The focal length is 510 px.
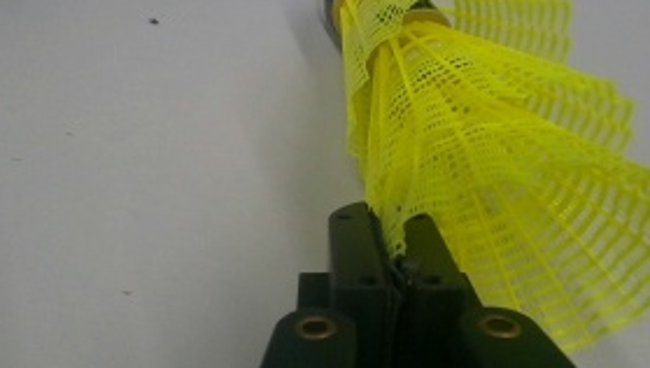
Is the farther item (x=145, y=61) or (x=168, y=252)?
(x=145, y=61)

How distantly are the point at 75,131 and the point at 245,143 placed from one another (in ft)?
0.154

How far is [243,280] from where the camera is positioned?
12.7 cm

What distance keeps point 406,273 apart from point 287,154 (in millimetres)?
80

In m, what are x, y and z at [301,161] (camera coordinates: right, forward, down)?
(-0.007, 0.150, -0.006)

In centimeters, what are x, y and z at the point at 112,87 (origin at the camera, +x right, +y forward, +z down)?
(-6.3, 15.4, -2.9)

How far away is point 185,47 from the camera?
6.57 inches

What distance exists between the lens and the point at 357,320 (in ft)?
0.245

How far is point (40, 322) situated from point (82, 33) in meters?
0.094

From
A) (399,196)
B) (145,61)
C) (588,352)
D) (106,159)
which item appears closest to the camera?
(399,196)

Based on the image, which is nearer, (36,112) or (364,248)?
(364,248)

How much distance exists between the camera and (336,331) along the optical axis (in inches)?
2.69

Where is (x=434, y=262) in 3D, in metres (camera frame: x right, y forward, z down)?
(0.017, 0.079, 0.012)

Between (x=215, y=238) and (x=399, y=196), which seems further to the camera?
(x=215, y=238)

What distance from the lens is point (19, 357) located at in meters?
0.109

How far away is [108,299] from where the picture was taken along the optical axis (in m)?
0.119

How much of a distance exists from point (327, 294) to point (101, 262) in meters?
0.069

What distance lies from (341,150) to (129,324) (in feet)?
0.250

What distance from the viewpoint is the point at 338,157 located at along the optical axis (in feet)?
0.500

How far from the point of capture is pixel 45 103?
14.6cm

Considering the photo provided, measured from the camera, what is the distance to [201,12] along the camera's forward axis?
0.177m

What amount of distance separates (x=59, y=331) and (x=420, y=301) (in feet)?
0.280

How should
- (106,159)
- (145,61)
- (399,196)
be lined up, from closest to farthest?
1. (399,196)
2. (106,159)
3. (145,61)
